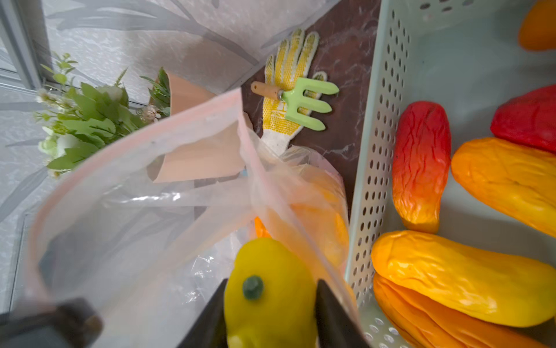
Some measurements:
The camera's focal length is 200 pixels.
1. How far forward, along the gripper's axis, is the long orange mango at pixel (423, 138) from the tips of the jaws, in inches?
It's 4.6 inches.
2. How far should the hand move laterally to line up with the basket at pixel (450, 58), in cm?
Roughly 18.4 centimetres right.
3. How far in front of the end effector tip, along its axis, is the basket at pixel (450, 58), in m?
About 0.170 metres.
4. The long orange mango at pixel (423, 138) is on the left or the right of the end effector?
Right, I think.
